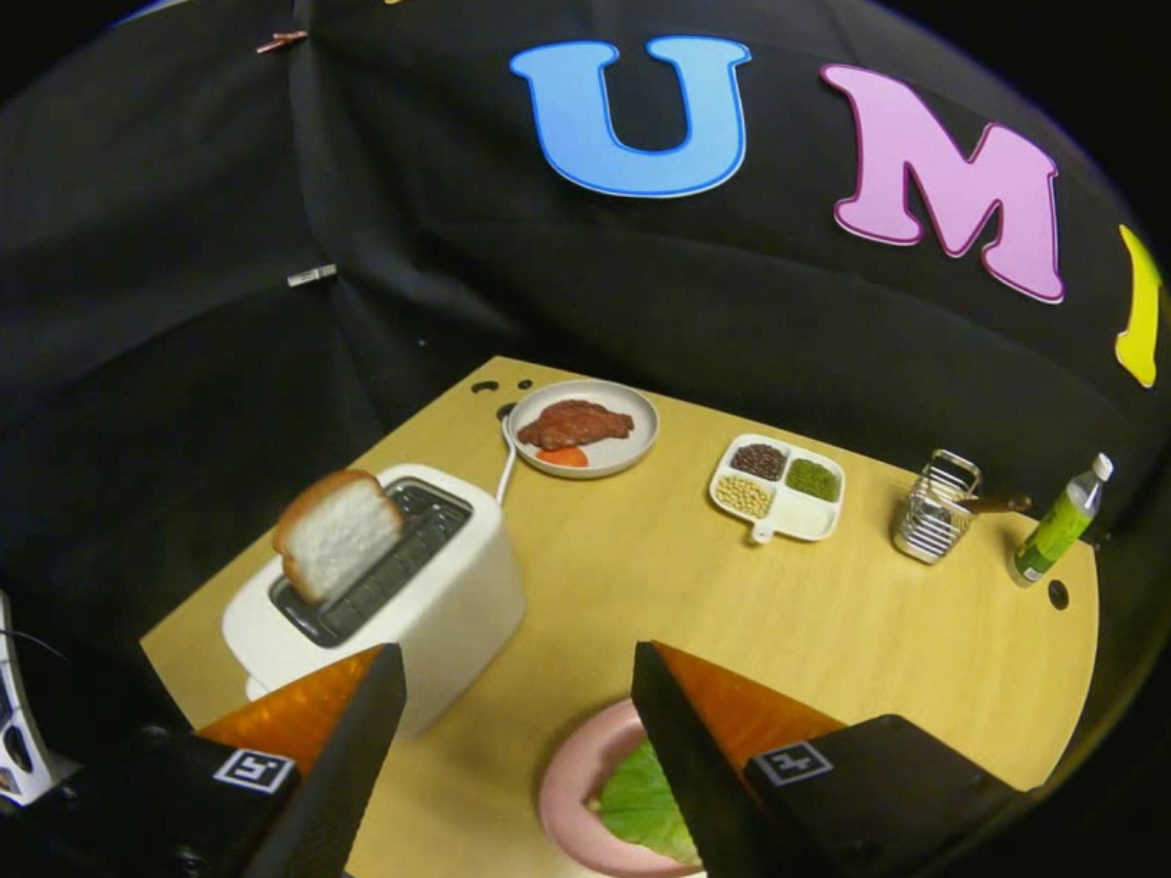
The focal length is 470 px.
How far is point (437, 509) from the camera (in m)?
0.336
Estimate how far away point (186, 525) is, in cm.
77.3
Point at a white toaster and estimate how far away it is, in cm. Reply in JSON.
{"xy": [430, 598], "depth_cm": 28.3}
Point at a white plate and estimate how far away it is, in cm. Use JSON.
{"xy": [628, 451], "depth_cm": 61.1}
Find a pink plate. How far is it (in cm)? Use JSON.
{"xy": [571, 795], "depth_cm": 28.2}
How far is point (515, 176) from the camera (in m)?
0.576
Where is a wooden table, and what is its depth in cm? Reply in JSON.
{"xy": [884, 614], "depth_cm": 36.0}
